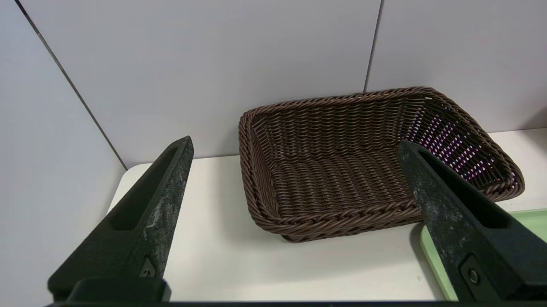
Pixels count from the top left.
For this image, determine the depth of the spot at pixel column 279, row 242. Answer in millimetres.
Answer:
358
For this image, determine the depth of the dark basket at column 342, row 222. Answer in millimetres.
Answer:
261
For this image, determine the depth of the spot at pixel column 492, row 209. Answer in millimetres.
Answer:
81
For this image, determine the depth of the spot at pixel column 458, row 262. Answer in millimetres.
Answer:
82
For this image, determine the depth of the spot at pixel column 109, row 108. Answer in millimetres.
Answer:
395
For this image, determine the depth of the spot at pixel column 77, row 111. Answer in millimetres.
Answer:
371
